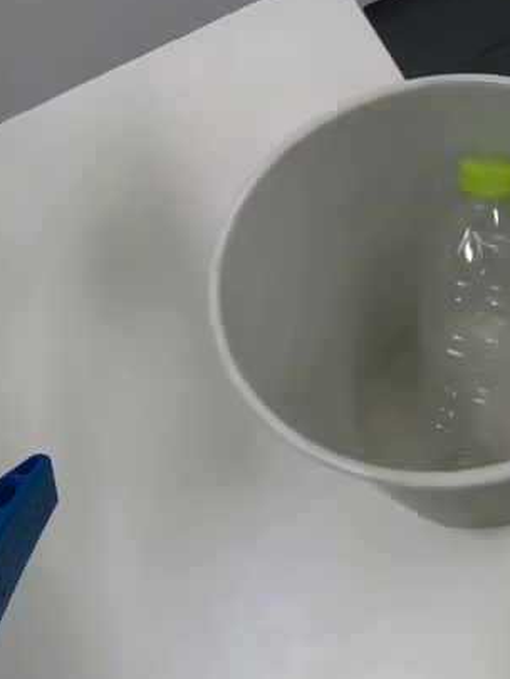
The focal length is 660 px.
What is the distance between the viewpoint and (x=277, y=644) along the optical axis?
45.8cm

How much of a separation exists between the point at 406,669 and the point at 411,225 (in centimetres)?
27.8

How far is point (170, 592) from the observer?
19.67 inches

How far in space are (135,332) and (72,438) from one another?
0.105 metres

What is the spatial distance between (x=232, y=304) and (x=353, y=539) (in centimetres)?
23.0

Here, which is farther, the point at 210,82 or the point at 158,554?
the point at 210,82

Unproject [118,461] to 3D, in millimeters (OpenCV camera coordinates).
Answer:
(-111, 99, 562)

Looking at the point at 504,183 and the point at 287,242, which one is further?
the point at 287,242

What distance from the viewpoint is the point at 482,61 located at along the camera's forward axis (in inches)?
59.93

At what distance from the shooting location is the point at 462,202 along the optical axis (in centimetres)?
38.3

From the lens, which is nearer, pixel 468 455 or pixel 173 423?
pixel 468 455

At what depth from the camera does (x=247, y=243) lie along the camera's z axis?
1.095 feet

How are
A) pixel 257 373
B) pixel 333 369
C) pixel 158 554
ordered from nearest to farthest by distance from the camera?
pixel 257 373 < pixel 333 369 < pixel 158 554

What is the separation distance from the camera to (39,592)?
53.5 cm

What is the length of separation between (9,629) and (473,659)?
1.117 feet

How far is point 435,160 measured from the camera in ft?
1.185

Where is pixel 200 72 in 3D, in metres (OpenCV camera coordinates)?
(-0.063, -0.309, 0.745)

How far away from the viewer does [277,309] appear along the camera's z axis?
1.193 feet

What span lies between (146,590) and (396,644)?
18.5cm

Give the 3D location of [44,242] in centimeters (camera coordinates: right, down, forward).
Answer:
(-22.2, -10.4, 70.8)

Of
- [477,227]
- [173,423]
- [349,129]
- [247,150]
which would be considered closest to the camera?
[349,129]

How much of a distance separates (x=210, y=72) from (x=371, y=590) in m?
0.570

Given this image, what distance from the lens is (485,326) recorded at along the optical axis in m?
0.487
